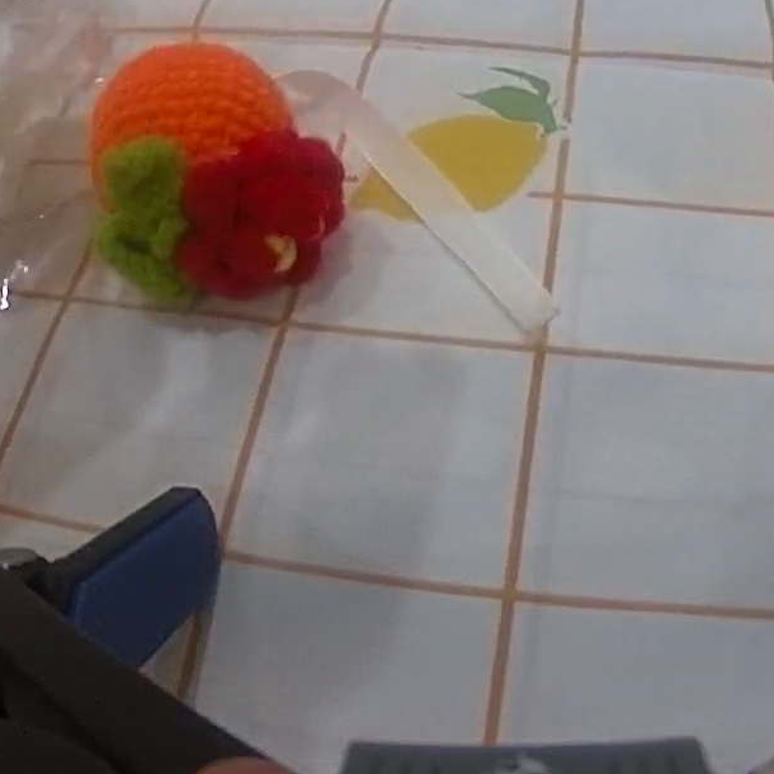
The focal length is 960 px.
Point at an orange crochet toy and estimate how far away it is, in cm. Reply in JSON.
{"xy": [213, 197], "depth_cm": 15.7}
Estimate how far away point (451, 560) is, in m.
0.145
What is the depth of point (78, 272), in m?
0.180
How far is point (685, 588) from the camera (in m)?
0.142
